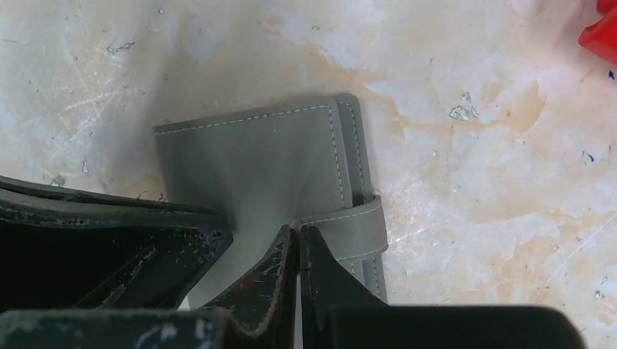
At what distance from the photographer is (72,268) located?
106 millimetres

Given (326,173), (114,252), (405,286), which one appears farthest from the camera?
(405,286)

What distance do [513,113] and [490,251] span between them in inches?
2.32

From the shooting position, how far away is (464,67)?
0.166 meters

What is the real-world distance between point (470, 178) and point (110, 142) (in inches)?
5.97

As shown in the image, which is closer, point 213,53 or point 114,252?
point 114,252

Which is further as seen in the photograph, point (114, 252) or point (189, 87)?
point (189, 87)

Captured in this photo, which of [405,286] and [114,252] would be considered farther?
[405,286]

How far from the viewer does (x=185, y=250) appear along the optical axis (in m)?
0.140

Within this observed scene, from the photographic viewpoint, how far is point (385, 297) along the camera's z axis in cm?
17.8

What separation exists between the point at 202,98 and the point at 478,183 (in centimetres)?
12.0

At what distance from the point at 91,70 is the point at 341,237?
0.399 ft

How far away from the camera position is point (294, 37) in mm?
165

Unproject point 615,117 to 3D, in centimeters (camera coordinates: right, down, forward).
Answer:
(12.8, -2.4, 16.8)

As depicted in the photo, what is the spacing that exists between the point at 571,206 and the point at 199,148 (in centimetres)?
15.7

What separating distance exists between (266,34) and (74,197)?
3.69 inches

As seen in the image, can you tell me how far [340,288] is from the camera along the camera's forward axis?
88 millimetres

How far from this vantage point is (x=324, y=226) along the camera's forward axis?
0.514 ft

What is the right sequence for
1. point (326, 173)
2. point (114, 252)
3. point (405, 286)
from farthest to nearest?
point (405, 286) → point (326, 173) → point (114, 252)

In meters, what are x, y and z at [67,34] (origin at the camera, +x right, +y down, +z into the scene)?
(-0.097, -0.057, 0.165)

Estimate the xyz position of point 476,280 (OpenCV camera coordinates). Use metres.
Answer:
(0.073, 0.046, 0.177)

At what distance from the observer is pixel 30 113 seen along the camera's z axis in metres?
0.169

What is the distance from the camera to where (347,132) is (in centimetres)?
16.1
